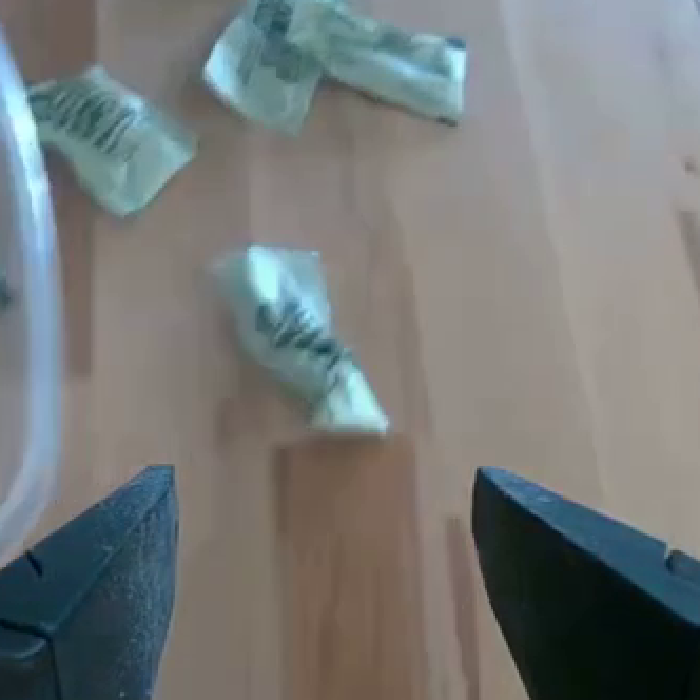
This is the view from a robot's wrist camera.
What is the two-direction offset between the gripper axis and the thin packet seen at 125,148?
2.0 inches to the left / 1.9 inches up
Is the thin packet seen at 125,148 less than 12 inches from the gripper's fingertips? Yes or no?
Yes
